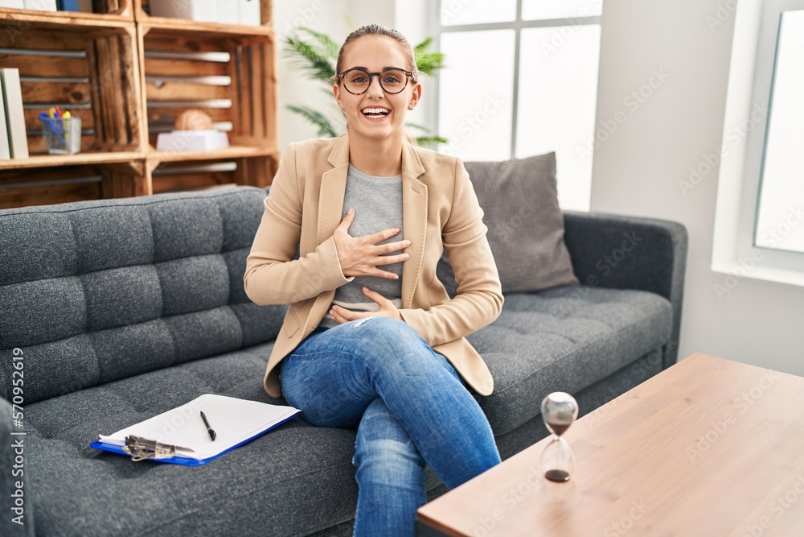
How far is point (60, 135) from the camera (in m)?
2.373
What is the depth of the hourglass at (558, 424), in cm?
112.6
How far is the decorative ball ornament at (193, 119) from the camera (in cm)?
275.8
